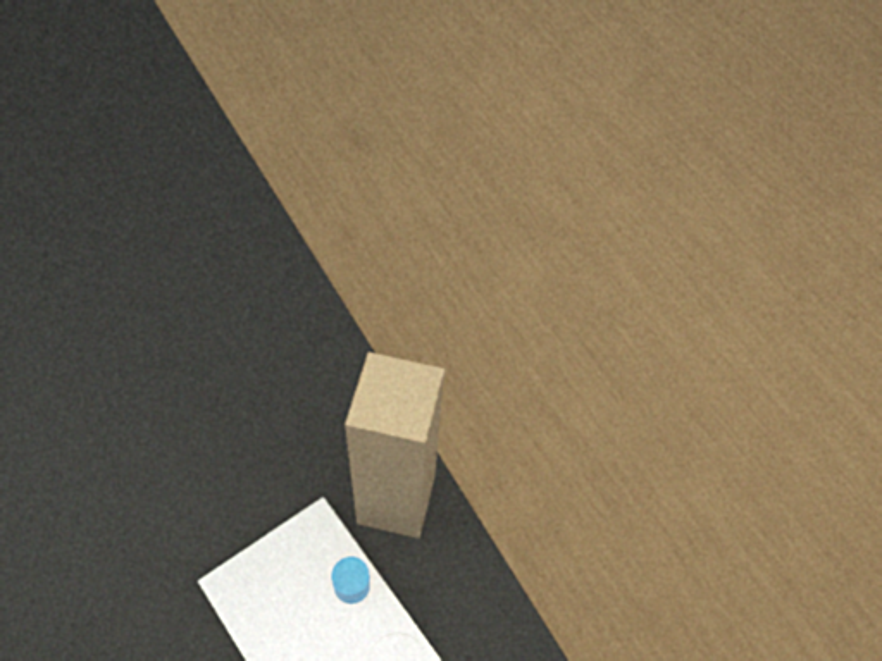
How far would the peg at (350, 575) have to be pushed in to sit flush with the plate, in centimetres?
3 cm
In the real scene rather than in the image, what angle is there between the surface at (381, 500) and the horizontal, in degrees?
90°
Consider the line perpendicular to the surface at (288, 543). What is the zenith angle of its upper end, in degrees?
0°
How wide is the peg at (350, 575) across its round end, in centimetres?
4 cm
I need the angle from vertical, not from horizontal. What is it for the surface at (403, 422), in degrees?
90°
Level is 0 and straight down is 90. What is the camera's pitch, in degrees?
57°
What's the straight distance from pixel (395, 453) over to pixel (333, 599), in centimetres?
20 cm
